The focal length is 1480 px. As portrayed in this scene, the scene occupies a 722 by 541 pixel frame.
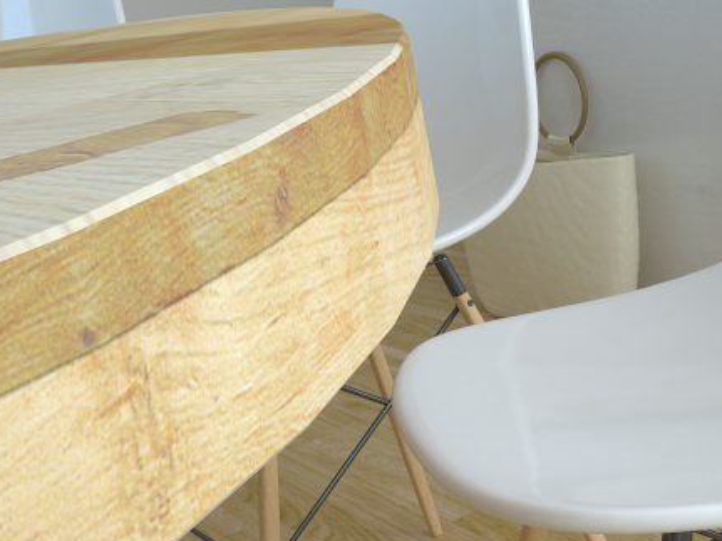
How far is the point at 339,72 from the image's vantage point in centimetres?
44

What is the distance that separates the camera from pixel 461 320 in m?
2.88

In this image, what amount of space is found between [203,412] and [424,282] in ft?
9.65

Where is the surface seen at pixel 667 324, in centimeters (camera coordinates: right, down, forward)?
(21, 4, 105)

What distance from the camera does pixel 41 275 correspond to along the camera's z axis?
26 centimetres

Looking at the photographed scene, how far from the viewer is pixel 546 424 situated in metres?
0.90

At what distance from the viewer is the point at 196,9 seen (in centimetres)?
496

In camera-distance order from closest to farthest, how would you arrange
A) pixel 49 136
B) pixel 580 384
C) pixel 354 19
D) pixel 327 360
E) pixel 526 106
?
pixel 327 360
pixel 49 136
pixel 354 19
pixel 580 384
pixel 526 106

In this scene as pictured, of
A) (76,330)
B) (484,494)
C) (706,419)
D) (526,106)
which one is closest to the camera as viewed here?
(76,330)

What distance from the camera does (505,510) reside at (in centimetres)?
75

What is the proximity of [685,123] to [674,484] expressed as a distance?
5.72 feet

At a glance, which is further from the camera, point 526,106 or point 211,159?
point 526,106

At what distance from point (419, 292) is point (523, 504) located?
2.42 m

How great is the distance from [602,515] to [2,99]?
338 millimetres

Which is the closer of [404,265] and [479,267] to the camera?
[404,265]

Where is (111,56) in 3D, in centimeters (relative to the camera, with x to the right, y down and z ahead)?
(-14, -12, 81)

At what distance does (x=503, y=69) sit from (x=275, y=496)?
1.55 ft

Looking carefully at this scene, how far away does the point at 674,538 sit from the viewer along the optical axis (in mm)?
795

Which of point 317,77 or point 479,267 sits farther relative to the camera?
point 479,267

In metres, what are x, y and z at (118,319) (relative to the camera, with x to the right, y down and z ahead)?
(-0.05, 0.01, 0.27)

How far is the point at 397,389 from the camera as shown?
3.18 feet

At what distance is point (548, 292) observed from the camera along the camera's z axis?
8.69 feet

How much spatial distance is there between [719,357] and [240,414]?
0.73 metres
